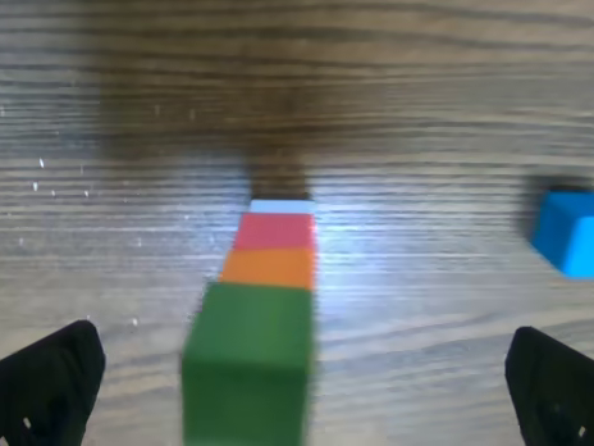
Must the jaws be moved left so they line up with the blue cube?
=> nope
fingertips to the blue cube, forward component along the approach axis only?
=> 2.5 inches
